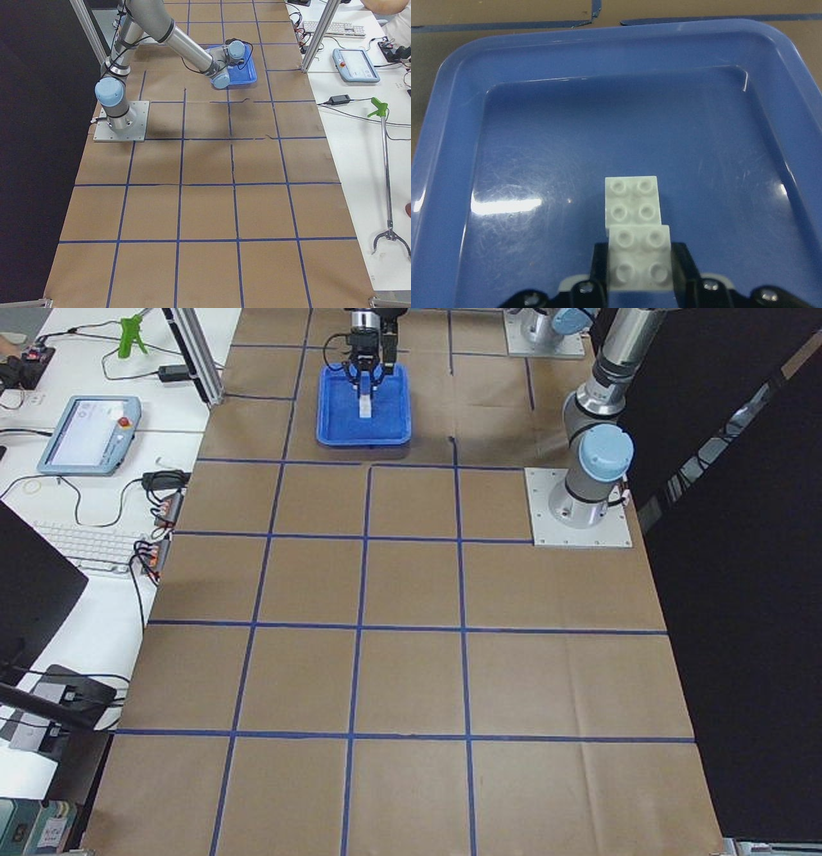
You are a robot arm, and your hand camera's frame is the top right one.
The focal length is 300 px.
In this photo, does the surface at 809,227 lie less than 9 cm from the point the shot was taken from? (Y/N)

N

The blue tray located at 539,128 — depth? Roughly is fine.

Roughly 23 cm

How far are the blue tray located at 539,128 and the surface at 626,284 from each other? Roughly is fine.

Roughly 13 cm

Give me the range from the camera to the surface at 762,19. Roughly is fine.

Roughly 29 cm

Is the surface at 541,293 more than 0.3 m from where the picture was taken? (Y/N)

N

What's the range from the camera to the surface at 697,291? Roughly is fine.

Roughly 11 cm

